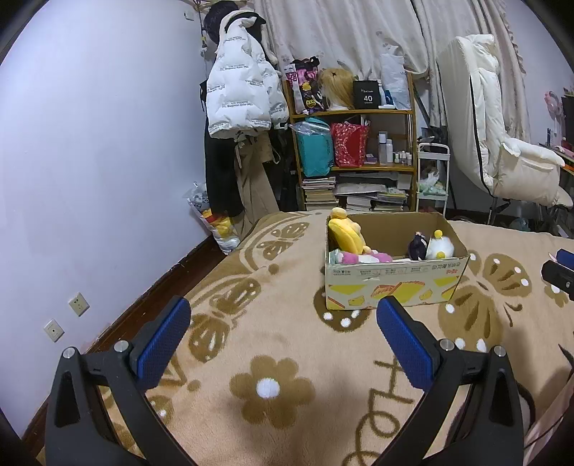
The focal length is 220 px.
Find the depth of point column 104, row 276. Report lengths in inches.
About 31.6 inches from the camera.
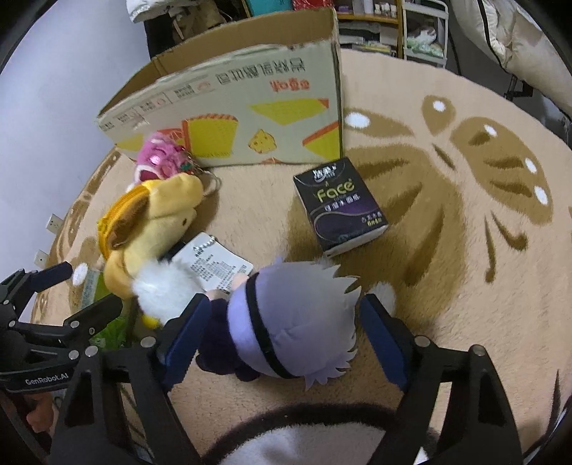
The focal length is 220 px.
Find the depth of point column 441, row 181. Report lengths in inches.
About 6.0 inches from the camera.
